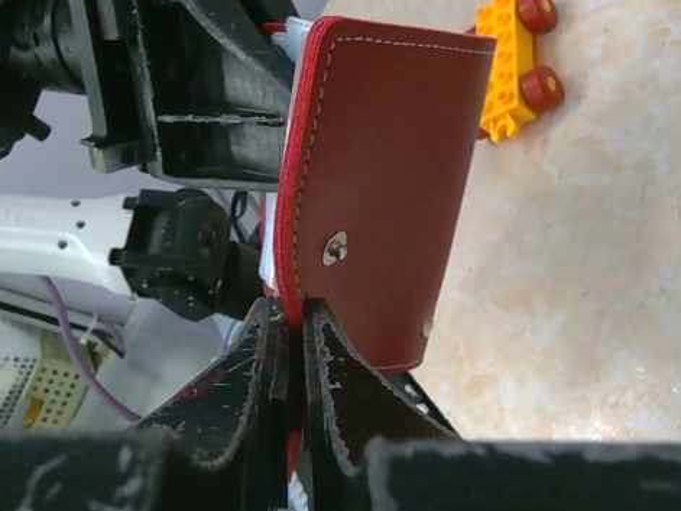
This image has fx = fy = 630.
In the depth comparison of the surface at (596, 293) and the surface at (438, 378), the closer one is the surface at (596, 293).
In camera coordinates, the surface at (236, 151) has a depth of 0.213m.
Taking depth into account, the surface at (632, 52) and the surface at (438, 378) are 0.222m apart.
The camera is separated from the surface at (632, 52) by 0.358m.
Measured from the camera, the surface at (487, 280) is 0.388m away.
